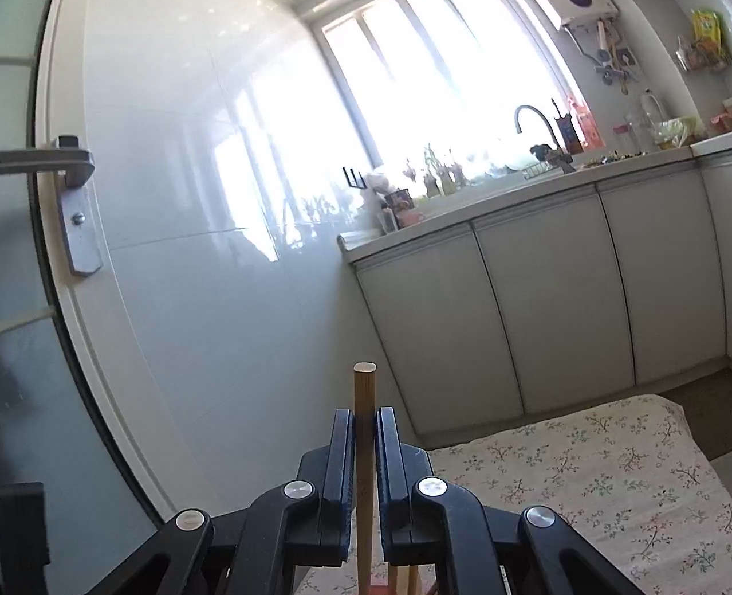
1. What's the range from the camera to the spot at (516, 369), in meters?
1.011 meters.
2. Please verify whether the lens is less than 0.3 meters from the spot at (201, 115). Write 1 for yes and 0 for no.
0
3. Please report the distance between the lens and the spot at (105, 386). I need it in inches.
The camera is 10.7 inches from the spot at (105, 386).
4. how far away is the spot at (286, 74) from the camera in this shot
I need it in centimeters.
I'd say 115.4 centimeters.
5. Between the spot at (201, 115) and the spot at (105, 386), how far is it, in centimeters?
About 67.3 centimeters apart.
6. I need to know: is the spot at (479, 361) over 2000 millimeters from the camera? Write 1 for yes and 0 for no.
0
